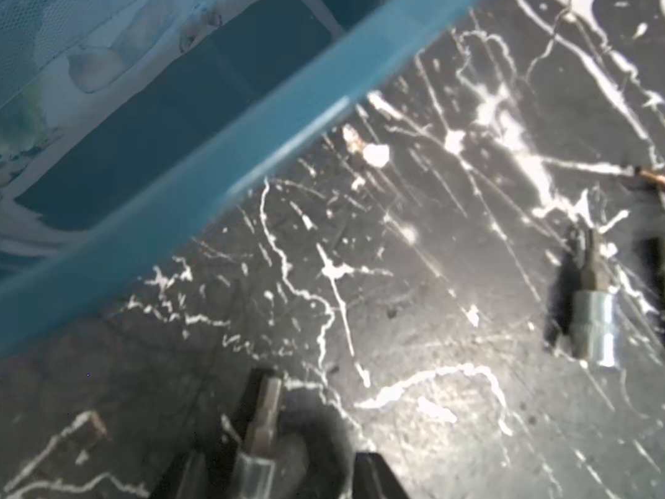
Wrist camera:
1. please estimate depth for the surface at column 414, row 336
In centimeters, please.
Approximately 11.2 centimeters
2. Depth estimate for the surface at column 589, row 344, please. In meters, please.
Approximately 0.116 meters
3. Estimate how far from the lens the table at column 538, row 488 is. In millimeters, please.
Approximately 118 millimeters
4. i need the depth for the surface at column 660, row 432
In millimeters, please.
Approximately 128 millimeters
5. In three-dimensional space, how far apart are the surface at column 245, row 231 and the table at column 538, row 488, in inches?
Approximately 3.9 inches
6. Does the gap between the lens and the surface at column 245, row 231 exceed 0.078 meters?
Yep
